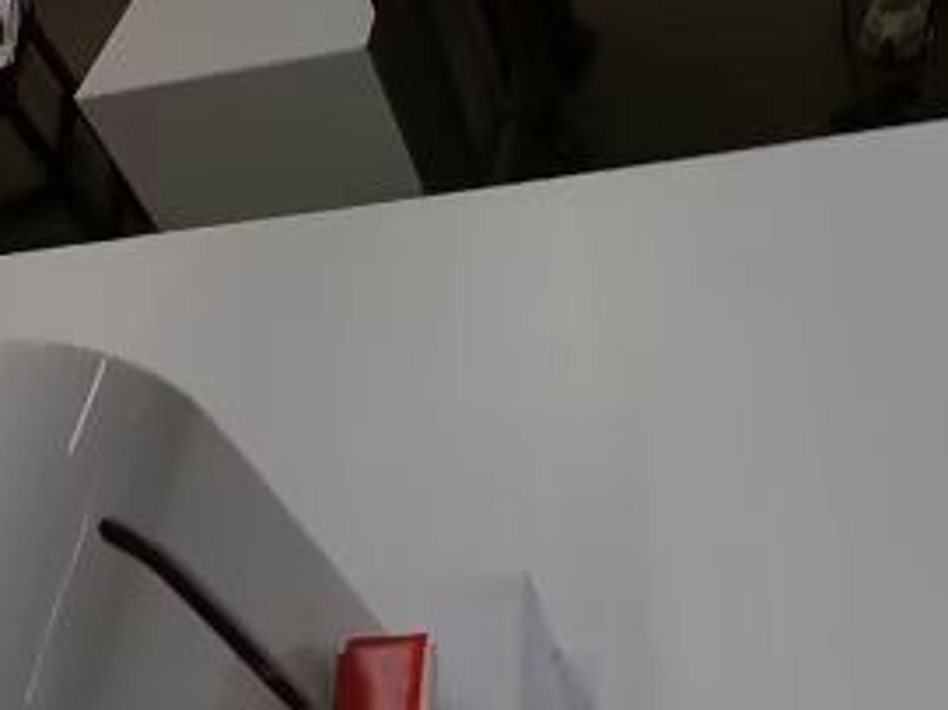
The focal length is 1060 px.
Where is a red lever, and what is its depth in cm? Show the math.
Position in the image: (383, 673)
Edge pixels: (337, 671), (428, 671)
Size in the image = 428 − 337 = 91 px
Real size ≈ 2.1 cm
Distance = focal length × real size / size in the image = 1060 × 2.1 / 91 = 24.5 cm
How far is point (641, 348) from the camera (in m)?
0.466
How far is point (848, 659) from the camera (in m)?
0.358
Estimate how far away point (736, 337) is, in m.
0.459
